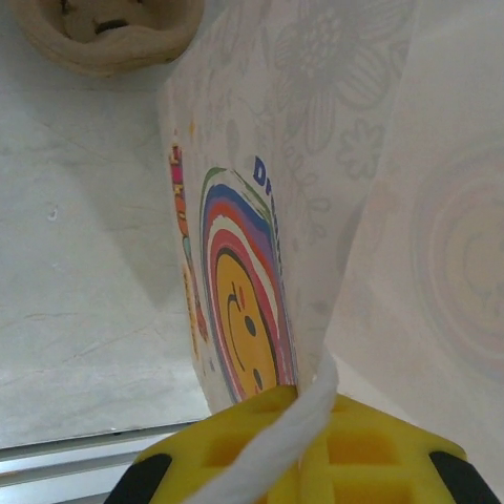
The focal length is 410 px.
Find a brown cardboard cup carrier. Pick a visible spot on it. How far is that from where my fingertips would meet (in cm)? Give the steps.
Where the fingertips would meet: at (297, 409), depth ≈ 9.3 cm
Brown cardboard cup carrier: at (128, 32), depth ≈ 23.7 cm
Forward = object depth − fingertip depth = 23.7 − 9.3 = 14.4 cm
Right of the fingertips ≈ -9.7 cm
Down from the fingertips ≈ -16.4 cm
Distance = √(forward² + right² + down²) = √(14.4² + (-9.7)² + (-16.4)²) = 23.9 cm
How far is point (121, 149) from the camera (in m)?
0.300
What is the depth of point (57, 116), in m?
0.278
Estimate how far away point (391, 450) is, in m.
0.068
